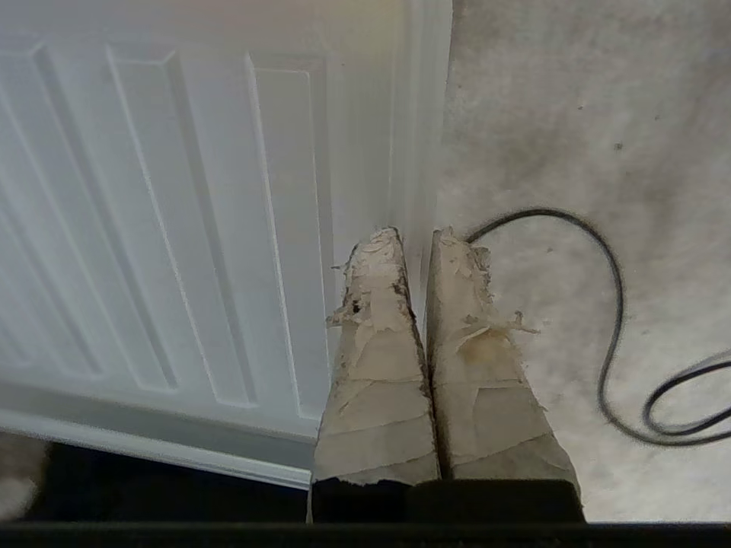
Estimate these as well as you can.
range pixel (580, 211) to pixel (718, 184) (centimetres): 13.5
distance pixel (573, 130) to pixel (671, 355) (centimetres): 28.5
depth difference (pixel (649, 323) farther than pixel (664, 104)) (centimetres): 8.3
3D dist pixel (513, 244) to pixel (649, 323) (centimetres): 18.2
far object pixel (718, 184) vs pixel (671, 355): pixel (671, 355)
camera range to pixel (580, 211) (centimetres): 47.3
